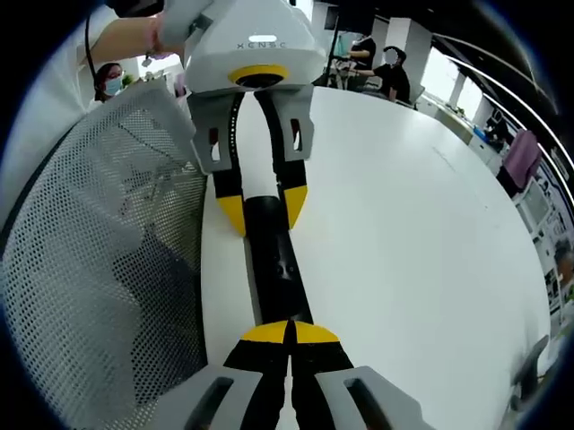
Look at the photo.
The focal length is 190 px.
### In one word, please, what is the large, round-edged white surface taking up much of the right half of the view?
Table

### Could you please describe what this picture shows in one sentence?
A fisheye view shows two grippers with yellow and black tips at a white table, one of them holding a long black object beside a grey mesh container, with people in the room behind.

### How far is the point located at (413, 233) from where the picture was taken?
~20.7 centimetres

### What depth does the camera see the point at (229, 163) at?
~14.2 centimetres

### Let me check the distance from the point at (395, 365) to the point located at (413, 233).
~16.2 centimetres

